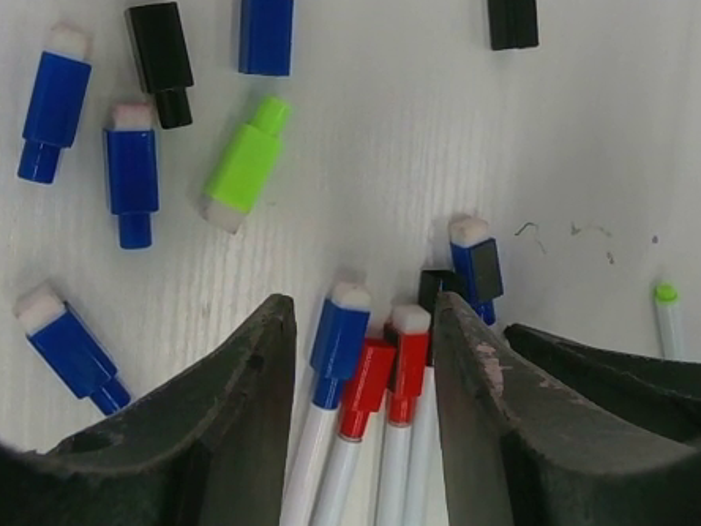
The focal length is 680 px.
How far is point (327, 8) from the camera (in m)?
0.21
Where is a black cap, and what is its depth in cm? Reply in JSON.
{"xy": [153, 21], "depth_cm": 18.1}
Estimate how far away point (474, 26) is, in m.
0.24
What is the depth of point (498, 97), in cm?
24.7
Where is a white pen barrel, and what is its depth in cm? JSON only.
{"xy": [326, 518], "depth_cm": 23.9}
